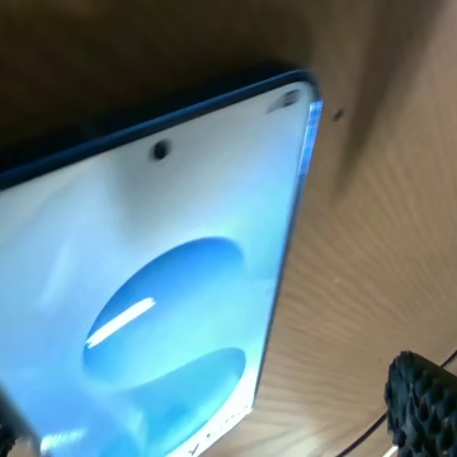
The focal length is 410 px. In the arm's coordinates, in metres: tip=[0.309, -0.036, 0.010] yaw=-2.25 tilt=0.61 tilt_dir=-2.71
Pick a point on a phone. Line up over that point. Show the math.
Phone: at (90, 248)
Where the gripper would land: (174, 331)
Offset right in the image ≈ -0.015 m
Offset up in the image ≈ 0.037 m
Image right, in the arm's axes = (cos(yaw), sin(yaw)) = (cos(-2.25), sin(-2.25)) = (-0.628, -0.778)
Image up, in the arm's axes = (-sin(yaw), cos(yaw)) = (0.778, -0.628)
Move = offset right * image right + offset up * image up = -0.015 * (-0.628, -0.778) + 0.037 * (0.778, -0.628) = (0.038, -0.012) m
New position = tip + move = (0.309, -0.036) + (0.038, -0.012) = (0.347, -0.048) m
Distance to move = sqrt(0.038^2 + (-0.012)^2) = 0.040 m
Lined up before moving (within 0.02 m)? 0.040 >= 0.02, so no
